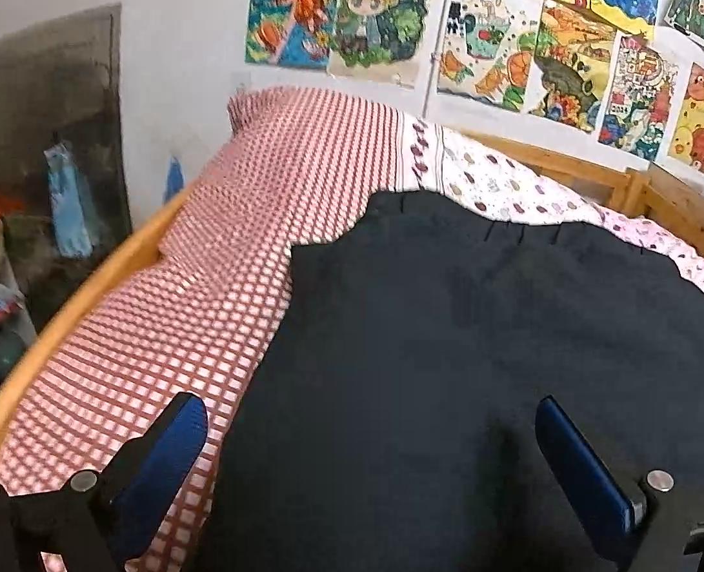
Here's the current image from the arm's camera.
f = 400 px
How far is the red-checked cover at pixel column 224, row 247 from where the picture was taken?
Approximately 329 mm.
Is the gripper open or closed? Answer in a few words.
It is open
How far is it from the red-checked cover at pixel column 224, row 247 over to the large black garment at pixel column 482, row 364?
Approximately 254 mm.
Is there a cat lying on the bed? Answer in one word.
No
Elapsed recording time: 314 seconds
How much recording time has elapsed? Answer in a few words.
314 seconds
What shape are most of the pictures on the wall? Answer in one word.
Rectangular
